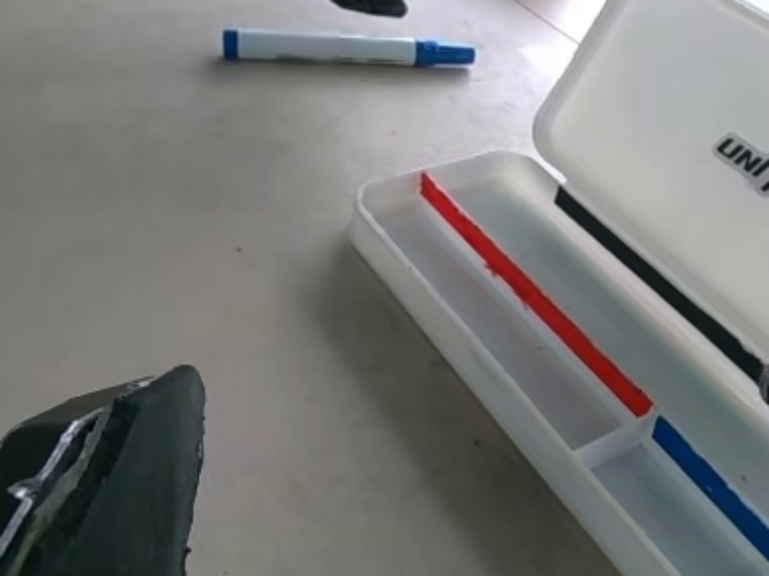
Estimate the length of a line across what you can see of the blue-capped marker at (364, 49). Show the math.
Real span ≈ 12.5 cm
Edge pixels: (223, 43), (474, 54)
Span in the image = √((474 - 223)² + (54 - 43)²) = 251 px
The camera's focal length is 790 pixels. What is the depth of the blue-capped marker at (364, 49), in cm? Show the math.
Distance = focal length × real span / span in the image = 790 × 12.5 / 251 = 39.3 cm
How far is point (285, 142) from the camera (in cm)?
32.9
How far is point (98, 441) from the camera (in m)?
0.07
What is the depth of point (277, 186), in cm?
30.7
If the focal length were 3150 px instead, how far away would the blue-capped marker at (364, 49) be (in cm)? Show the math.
Distance = focal length × real span / span in the image = 3150 × 12.5 / 251 = 156.9 cm
